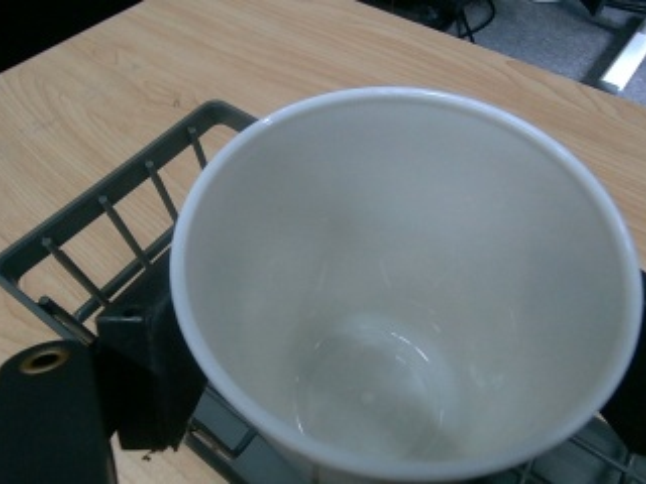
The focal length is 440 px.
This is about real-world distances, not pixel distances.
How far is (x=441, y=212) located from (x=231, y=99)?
10.53 inches

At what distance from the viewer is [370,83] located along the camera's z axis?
33.5cm

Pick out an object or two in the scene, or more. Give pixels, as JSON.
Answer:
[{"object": "white cup", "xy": [406, 293]}, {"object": "dark wire basket", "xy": [101, 236]}]

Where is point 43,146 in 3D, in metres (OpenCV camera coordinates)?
(-0.190, -0.065, 0.304)

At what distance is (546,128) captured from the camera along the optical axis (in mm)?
302

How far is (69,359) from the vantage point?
6.3 centimetres

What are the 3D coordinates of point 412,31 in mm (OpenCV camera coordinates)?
(78, -183, 376)

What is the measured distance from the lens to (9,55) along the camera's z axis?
859 mm

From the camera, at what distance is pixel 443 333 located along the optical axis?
0.398 feet

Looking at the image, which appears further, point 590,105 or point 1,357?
point 590,105

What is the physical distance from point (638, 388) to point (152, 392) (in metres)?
0.077

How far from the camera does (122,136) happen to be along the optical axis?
0.307 m

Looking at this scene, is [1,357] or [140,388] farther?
[1,357]

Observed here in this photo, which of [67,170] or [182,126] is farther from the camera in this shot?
[67,170]

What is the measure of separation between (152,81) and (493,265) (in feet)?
1.071

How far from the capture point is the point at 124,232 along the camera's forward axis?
15.4cm

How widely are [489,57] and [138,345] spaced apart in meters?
0.368

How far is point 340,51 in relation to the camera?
0.361m
